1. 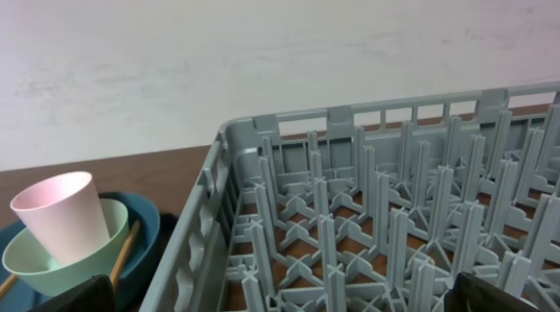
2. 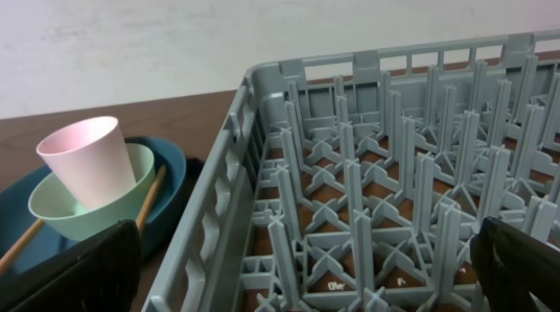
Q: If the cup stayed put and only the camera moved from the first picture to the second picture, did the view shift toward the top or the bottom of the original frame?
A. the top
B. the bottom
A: B
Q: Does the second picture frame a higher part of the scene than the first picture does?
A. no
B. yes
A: A
